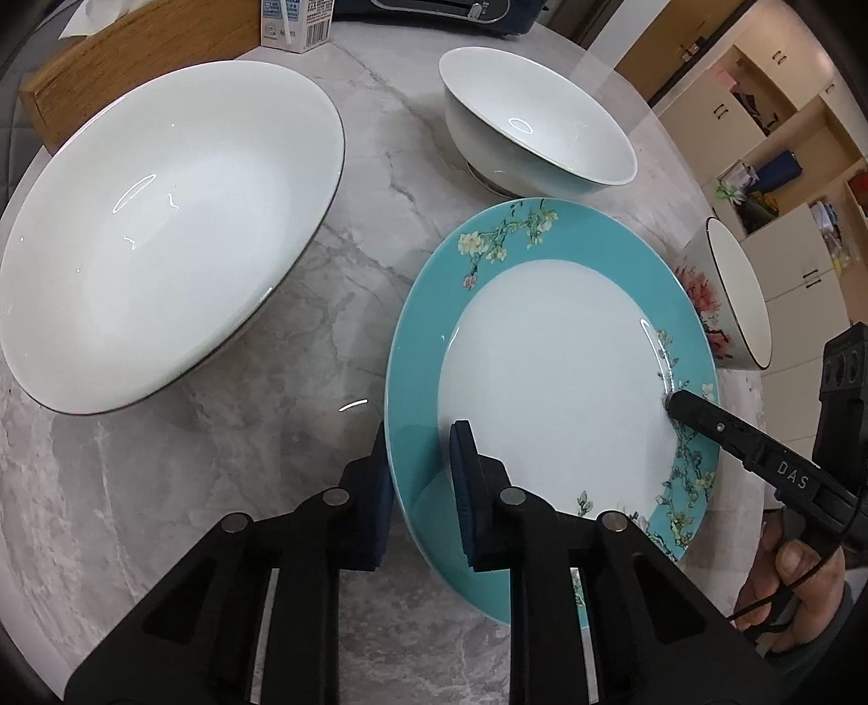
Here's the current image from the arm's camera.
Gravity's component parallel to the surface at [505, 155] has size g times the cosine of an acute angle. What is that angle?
22°.
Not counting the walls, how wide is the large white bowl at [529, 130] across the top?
10.6 cm.
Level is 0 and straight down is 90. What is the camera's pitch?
68°.
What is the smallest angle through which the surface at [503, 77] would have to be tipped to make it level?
47°.
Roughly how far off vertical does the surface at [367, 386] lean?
90°.
